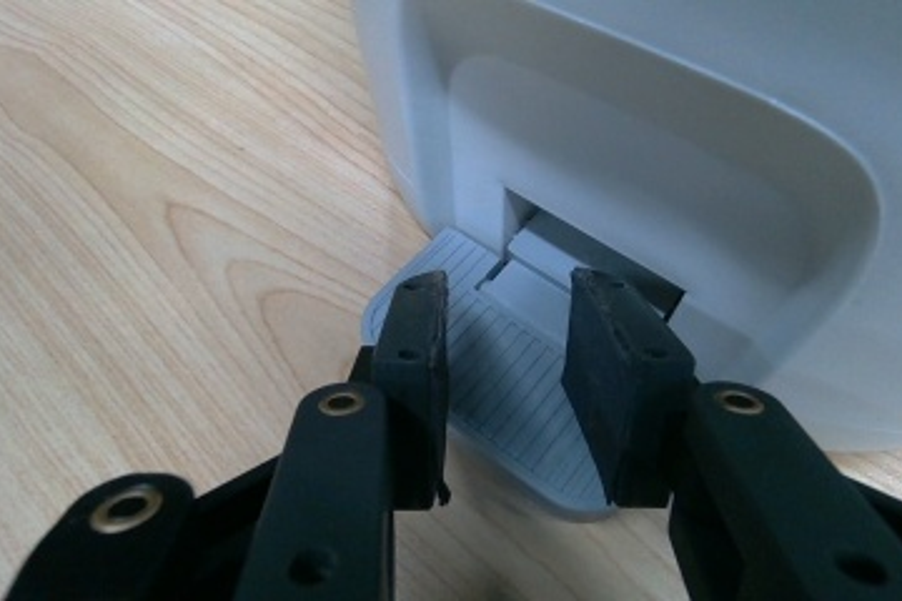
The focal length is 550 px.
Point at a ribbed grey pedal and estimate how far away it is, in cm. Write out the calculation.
Pixel: (512, 411)
Endpoints: (464, 432), (550, 341)
Size in pixels = sqrt((550 - 464)^2 + (432 - 341)^2) = 125 px
Actual size: about 2.3 cm
Depth = focal length * actual size / size in pixels = 550 * 2.3 / 125 = 10.1 cm
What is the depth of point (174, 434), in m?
0.12
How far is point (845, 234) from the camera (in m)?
0.07
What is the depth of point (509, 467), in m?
0.09
